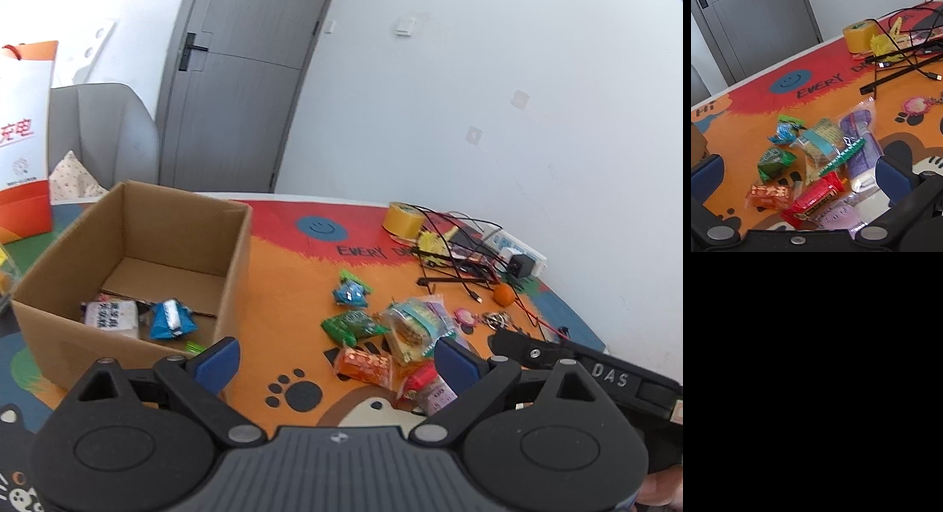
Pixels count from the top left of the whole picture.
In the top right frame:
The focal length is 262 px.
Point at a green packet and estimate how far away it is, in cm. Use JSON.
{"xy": [775, 162], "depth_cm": 30.9}
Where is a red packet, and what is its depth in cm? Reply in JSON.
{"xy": [815, 200], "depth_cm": 24.0}
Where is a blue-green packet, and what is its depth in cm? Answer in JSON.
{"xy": [786, 131], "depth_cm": 36.9}
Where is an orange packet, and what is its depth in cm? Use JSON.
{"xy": [770, 195], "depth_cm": 27.4}
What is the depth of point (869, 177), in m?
0.25
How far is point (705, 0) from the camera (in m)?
1.80
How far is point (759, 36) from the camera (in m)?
2.05
